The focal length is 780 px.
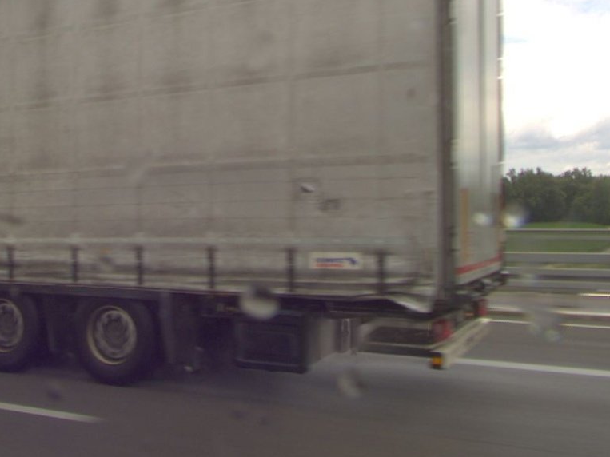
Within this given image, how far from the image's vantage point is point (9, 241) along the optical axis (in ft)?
23.8

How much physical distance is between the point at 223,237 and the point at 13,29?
3.03 metres

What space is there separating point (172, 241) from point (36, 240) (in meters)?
1.52

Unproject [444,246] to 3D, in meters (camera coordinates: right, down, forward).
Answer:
(0.94, 0.12, 5.85)

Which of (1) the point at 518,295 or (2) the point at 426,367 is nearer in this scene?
(1) the point at 518,295

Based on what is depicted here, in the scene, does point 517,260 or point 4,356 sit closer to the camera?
point 517,260

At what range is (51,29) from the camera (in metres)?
7.11

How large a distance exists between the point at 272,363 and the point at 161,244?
2001 millimetres

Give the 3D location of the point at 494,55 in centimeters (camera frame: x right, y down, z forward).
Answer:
(126, -114, 578)

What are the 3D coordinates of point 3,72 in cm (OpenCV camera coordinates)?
(-295, -148, 731)

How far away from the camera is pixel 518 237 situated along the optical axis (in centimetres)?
571

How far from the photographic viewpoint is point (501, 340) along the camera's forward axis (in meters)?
5.74

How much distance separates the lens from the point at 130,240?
6.76m

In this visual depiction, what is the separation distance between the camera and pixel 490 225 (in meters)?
5.70

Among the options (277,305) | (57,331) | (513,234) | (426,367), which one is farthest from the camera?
(426,367)

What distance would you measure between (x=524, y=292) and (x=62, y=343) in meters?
4.03

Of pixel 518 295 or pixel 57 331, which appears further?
pixel 57 331

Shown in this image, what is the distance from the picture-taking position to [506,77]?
18.8 feet

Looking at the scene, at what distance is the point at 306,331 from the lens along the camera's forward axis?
807cm

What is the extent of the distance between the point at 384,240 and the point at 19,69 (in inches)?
152

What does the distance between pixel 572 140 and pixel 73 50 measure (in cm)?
423

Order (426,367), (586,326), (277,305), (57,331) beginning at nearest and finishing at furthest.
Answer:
(277,305)
(57,331)
(426,367)
(586,326)

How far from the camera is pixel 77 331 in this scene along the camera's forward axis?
7.10 metres
